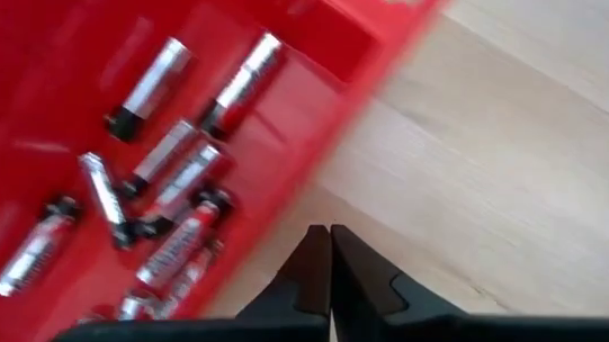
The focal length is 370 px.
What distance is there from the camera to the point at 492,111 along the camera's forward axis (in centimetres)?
16.5

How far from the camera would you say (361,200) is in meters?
0.17

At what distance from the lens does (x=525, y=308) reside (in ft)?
0.53

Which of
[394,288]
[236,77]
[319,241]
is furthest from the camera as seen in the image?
[236,77]

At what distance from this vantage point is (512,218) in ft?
0.53

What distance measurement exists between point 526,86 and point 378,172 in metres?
0.08

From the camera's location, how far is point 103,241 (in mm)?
168

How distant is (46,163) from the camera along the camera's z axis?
15.8 cm

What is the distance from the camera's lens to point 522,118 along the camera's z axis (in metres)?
0.16

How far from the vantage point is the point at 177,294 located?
16.2 centimetres

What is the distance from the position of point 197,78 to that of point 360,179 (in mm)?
88

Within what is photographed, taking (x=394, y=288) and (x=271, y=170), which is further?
(x=271, y=170)

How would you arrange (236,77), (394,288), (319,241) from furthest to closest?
(236,77), (319,241), (394,288)

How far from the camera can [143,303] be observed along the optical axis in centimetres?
16.0

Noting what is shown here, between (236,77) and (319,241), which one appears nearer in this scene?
(319,241)

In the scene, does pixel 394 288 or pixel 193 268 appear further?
pixel 193 268

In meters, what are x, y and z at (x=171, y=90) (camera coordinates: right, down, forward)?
(-0.061, -0.037, 0.168)

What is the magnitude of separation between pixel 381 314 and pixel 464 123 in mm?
127

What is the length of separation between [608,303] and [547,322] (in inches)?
6.70

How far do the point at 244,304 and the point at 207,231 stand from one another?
0.127ft

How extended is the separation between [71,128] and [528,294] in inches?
8.45

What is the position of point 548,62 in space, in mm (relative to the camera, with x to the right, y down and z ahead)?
(109, -48, 165)

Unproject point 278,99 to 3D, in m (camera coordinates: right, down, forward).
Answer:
(-0.012, -0.033, 0.167)
